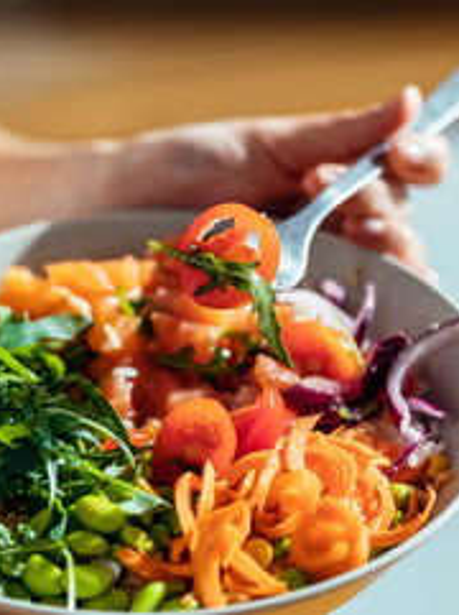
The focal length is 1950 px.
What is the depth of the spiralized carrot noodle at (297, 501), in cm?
50.9
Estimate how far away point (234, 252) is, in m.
0.54
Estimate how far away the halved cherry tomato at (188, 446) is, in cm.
52.8
